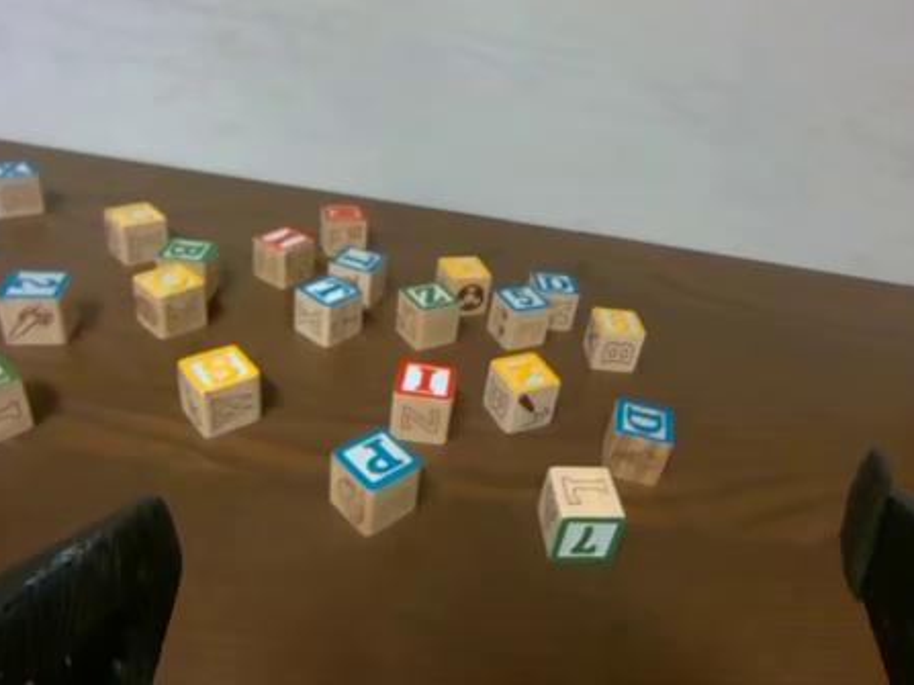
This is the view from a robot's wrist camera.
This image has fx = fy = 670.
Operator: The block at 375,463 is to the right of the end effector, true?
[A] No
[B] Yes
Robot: A
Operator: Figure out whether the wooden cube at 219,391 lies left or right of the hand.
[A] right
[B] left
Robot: B
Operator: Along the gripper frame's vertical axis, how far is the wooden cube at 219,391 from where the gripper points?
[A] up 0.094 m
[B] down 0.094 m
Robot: B
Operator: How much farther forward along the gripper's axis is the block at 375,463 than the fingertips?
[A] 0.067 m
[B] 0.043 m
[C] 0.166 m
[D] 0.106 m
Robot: C
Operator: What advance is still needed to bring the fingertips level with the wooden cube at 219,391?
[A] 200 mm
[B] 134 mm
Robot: A
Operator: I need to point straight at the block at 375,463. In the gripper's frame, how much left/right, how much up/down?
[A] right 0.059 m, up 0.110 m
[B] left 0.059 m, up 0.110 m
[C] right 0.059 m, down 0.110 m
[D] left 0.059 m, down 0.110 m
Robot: D
